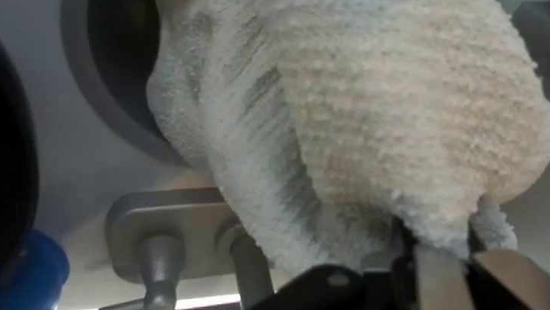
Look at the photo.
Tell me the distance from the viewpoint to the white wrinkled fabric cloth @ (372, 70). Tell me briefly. 131 mm.
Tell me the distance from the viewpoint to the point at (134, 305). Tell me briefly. 320 mm.
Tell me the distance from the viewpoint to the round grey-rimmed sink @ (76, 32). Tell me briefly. 281 mm.
